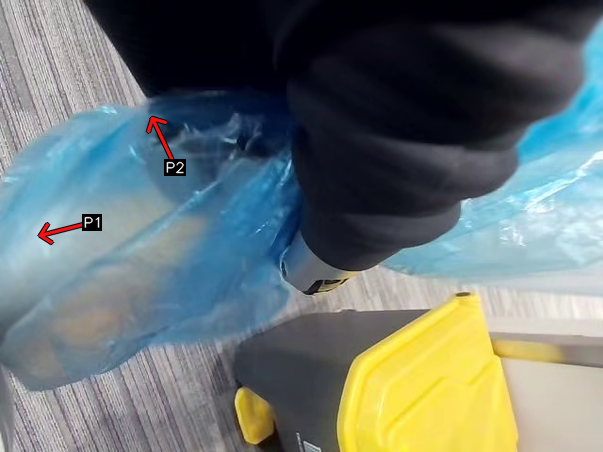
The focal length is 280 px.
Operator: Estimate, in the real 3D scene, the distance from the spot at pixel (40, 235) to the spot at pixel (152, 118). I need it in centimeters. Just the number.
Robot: 6.2
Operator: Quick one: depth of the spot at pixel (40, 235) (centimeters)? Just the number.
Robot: 10.5
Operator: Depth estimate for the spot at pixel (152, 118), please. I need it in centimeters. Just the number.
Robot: 9.6
